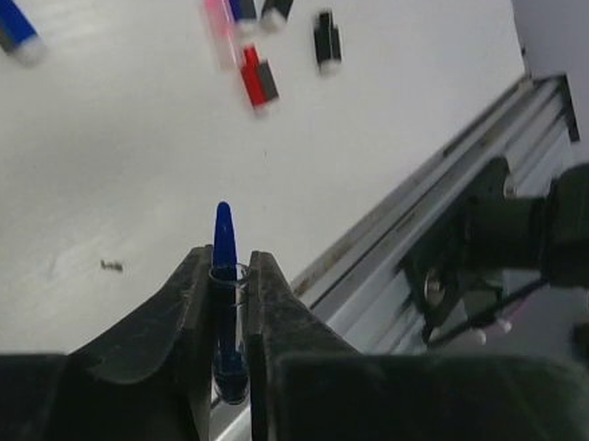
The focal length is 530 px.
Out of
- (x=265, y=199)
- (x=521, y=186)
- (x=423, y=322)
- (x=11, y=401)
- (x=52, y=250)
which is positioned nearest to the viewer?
(x=11, y=401)

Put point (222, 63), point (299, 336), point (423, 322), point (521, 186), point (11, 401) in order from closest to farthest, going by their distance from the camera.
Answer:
point (11, 401), point (299, 336), point (222, 63), point (423, 322), point (521, 186)

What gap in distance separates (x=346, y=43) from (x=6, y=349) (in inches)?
11.08

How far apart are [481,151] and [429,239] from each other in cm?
13.8

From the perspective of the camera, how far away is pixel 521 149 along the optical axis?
0.576 m

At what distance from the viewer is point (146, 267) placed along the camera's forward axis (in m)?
0.249

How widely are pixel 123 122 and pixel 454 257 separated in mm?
310

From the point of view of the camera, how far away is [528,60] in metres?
0.658

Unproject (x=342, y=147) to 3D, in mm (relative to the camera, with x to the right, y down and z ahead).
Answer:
(32, -50, 359)

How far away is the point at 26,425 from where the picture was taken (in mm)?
31

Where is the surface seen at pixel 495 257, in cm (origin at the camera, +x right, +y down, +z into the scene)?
(16.5, 3.0, 44.4)

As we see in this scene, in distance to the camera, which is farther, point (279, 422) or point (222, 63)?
point (222, 63)

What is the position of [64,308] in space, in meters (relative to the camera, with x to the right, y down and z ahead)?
(-0.099, 0.038, 0.220)

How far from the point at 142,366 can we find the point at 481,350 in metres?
0.477

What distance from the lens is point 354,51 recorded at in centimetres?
36.9

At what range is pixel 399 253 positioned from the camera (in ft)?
1.329

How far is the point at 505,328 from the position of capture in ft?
1.684

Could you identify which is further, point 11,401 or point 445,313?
point 445,313

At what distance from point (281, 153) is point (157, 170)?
0.088 m

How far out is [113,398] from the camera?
4.4cm

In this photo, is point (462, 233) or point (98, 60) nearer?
point (98, 60)

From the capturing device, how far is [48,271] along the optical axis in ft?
0.703

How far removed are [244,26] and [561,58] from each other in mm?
501
